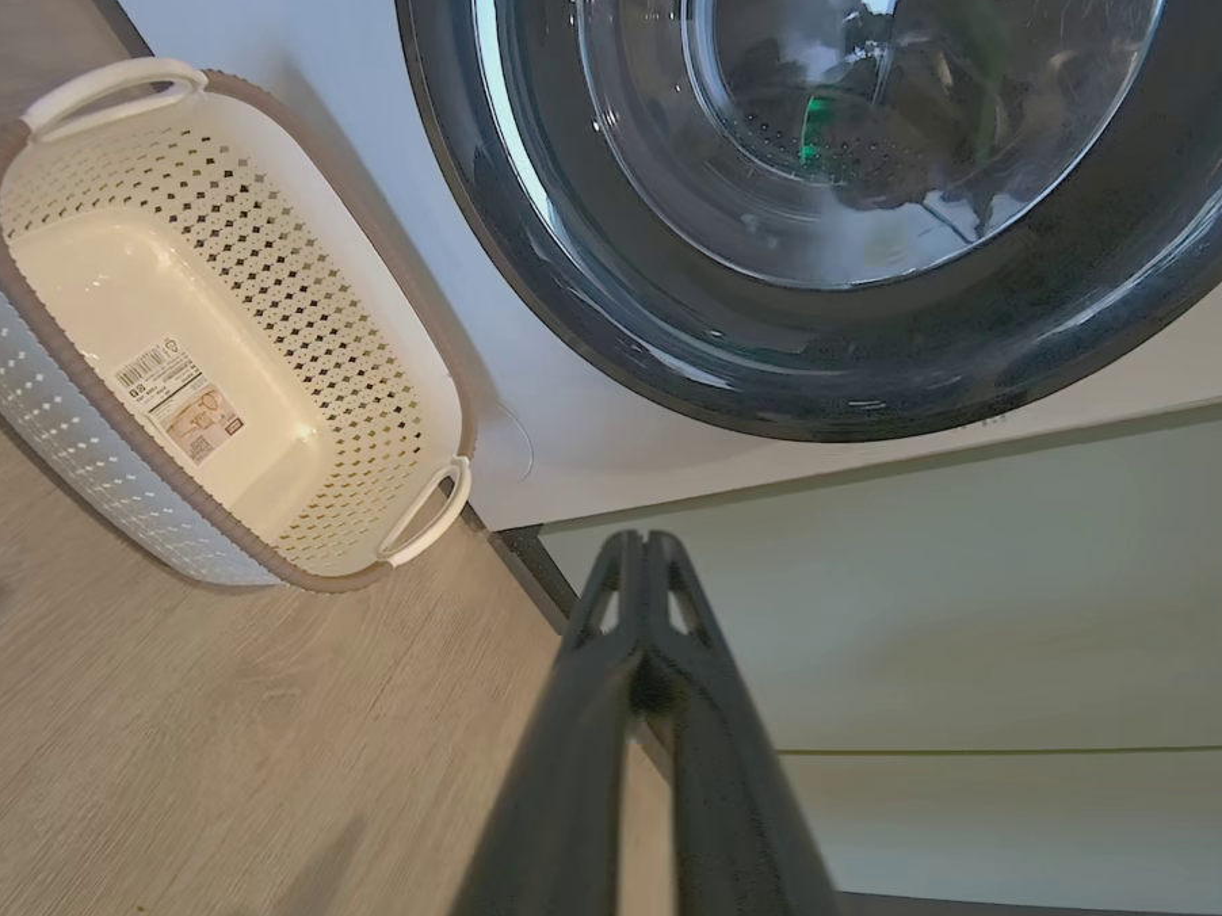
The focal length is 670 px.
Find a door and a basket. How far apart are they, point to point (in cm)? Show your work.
Door: at (865, 365), depth: about 42.7 cm
Basket: at (50, 407), depth: about 32.9 cm
Gap in the image plane: about 44.6 cm
Depth gap = 42.7 - 32.9 = 9.8 cm
Distance = sqrt(gap in the image plane^2 + depth gap^2) = sqrt(44.6^2 + 9.8^2) = 45.7 cm
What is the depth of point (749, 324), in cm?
45.1
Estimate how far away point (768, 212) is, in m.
0.438
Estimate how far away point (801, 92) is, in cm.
39.2
